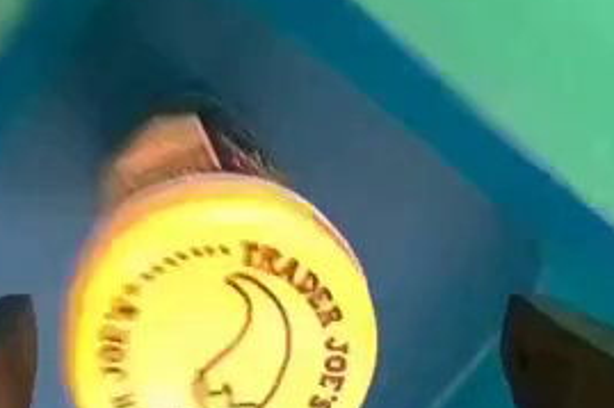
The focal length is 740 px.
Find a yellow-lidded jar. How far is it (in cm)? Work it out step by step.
Location: (222, 331)
Edge pixels: (67, 330), (375, 330)
Apparent size = 375 − 67 = 308 px
Actual size ≈ 4.8 cm
Distance = focal length × actual size / apparent size = 740 × 4.8 / 308 = 11.5 cm
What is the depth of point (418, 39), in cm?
21.9
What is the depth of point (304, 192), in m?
0.227
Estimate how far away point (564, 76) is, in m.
0.227
